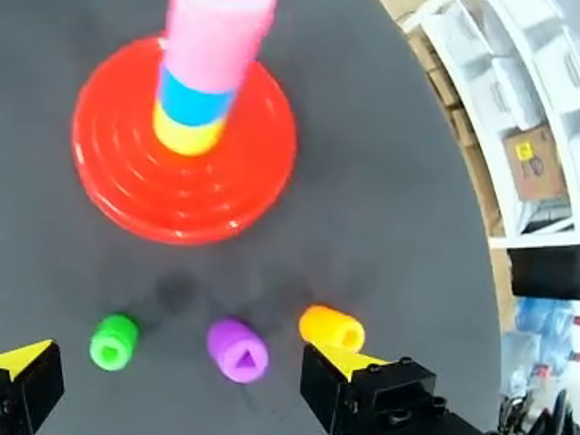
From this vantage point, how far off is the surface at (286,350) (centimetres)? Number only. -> 26.0
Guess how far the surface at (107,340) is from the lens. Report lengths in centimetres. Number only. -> 16.5
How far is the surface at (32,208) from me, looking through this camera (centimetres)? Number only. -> 19.7
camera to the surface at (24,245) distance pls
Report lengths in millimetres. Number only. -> 192
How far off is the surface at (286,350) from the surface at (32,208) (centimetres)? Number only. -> 23.1
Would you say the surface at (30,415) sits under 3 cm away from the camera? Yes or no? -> No
